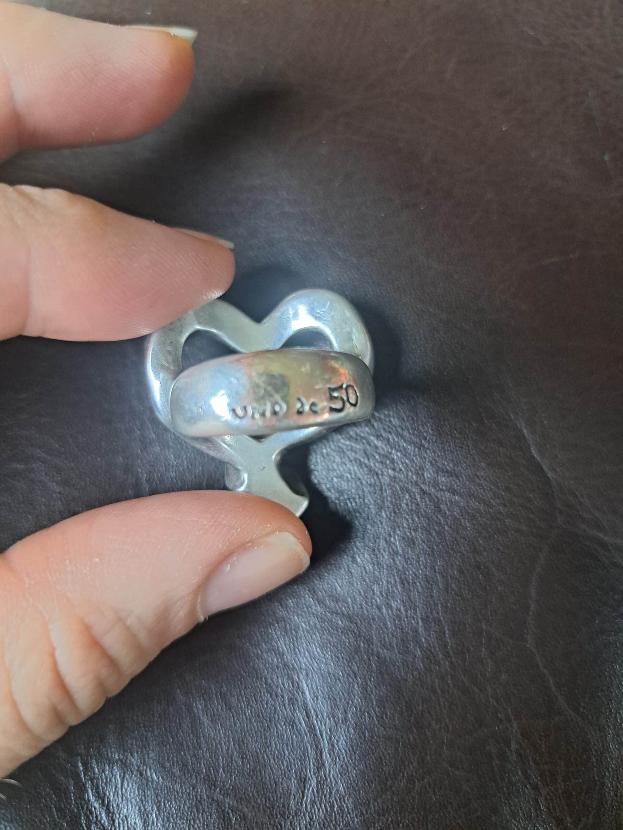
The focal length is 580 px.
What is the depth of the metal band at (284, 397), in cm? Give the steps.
Endpoints: (169, 405), (372, 379)
True size ≈ 2.3 cm
Size in the image = sqrt((372 - 169)^2 + (405 - 379)^2) = 205 px
Depth = focal length * true size / size in the image = 580 * 2.3 / 205 = 6.5 cm
